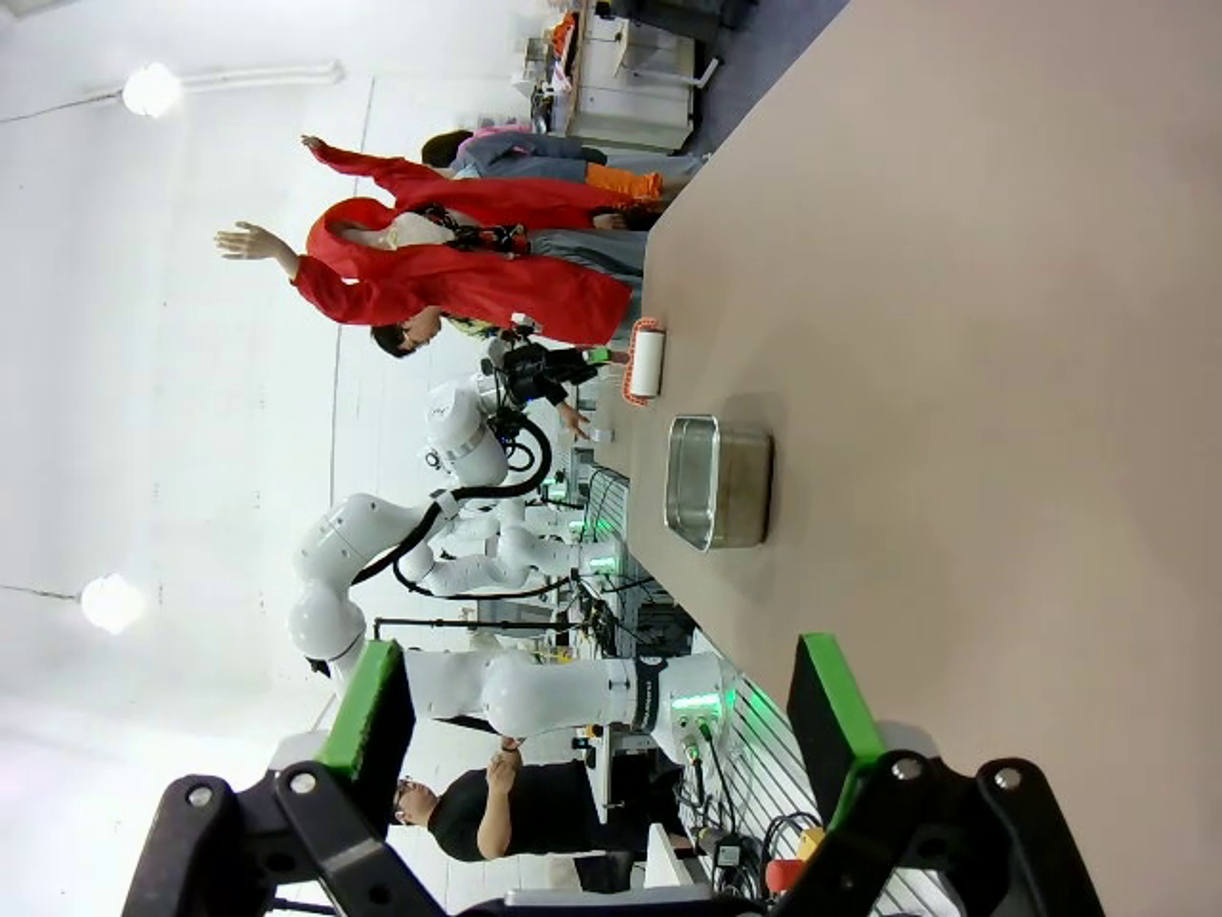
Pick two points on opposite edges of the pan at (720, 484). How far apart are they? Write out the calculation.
Physical span ≈ 11.6 cm
Opposite edges: (714, 550), (722, 420)
Span in pixels = √((722 − 714)² + (550 − 420)²) = 130 px
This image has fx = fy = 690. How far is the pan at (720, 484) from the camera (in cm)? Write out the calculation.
Distance from the camera = focal length × physical span / span in pixels = 690 × 11.6 / 130 = 61.6 cm
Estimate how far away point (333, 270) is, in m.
1.568
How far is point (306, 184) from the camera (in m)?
4.386
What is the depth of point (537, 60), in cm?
462.7
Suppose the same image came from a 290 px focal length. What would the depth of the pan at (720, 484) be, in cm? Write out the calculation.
Distance from the camera = focal length × physical span / span in pixels = 290 × 11.6 / 130 = 25.9 cm
